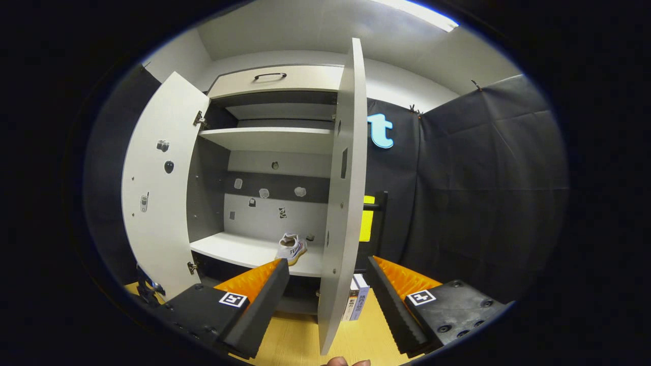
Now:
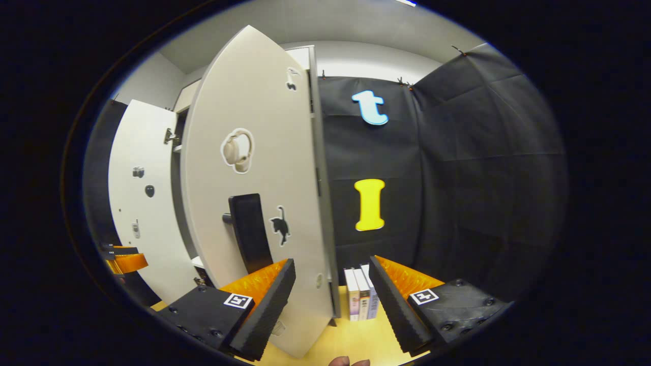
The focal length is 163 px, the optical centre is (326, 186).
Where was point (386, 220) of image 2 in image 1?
[376, 235]
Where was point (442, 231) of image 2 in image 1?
[425, 250]
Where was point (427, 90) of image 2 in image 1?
[434, 121]
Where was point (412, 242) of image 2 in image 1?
[396, 257]
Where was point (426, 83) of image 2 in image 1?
[435, 114]
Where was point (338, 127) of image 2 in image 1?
hidden
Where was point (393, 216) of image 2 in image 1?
[383, 232]
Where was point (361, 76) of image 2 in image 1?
[377, 98]
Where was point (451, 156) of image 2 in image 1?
[444, 184]
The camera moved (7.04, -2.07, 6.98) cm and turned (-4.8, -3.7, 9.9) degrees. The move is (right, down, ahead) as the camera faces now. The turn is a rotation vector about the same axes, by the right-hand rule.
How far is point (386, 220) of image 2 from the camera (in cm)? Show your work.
Match in image 1: (376, 235)
Lens distortion: too large to triangulate
Estimated depth ≈ 89.4 cm
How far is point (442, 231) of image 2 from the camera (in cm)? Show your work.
Match in image 1: (425, 250)
Lens distortion: too large to triangulate
Estimated depth ≈ 72.9 cm
